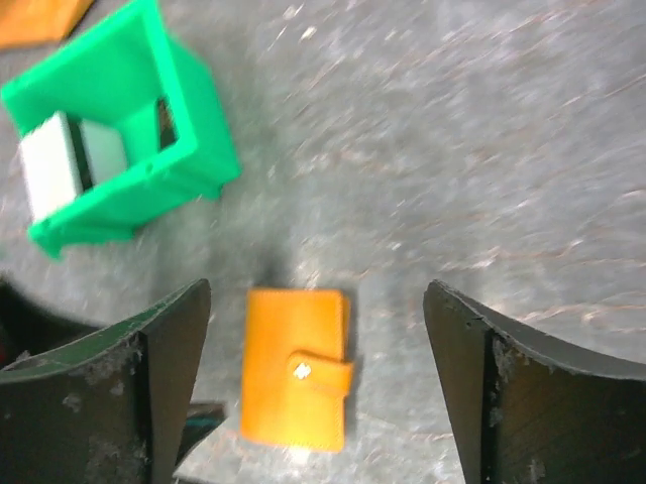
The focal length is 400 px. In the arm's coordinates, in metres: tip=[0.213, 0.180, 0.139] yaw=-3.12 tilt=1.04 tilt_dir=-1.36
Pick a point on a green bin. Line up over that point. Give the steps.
Green bin: pixel (108, 78)
Where the gripper would land: (374, 291)
Gap right in the image ≈ -0.192 m
Gap up in the image ≈ 0.165 m
Image right, in the arm's axes = (cos(yaw), sin(yaw)) = (cos(-3.12), sin(-3.12)) = (-1.000, -0.022)
Image up, in the arm's axes = (-sin(yaw), cos(yaw)) = (0.022, -1.000)
Move = gap right × image right + gap up × image up = -0.192 × (-1.000, -0.022) + 0.165 × (0.022, -1.000) = (0.196, -0.161) m
Target = tip + move = (0.213, 0.180) + (0.196, -0.161) = (0.409, 0.019) m
Length of the move = √(0.196² + (-0.161)²) = 0.254 m
Lined up before the move (within 0.02 m)? 0.254 ≥ 0.02, so no
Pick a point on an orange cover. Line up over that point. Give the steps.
Orange cover: pixel (297, 372)
Where the gripper would land: (374, 291)
Gap right in the image ≈ -0.048 m
Gap up in the image ≈ -0.052 m
Image right, in the arm's axes = (cos(yaw), sin(yaw)) = (cos(-3.12), sin(-3.12)) = (-1.000, -0.022)
Image up, in the arm's axes = (-sin(yaw), cos(yaw)) = (0.022, -1.000)
Move = gap right × image right + gap up × image up = -0.048 × (-1.000, -0.022) + (-0.052) × (0.022, -1.000) = (0.047, 0.053) m
Target = tip + move = (0.213, 0.180) + (0.047, 0.053) = (0.260, 0.233) m
Length of the move = √(0.047² + 0.053²) = 0.071 m
Lined up before the move (within 0.02 m)? 0.071 ≥ 0.02, so no
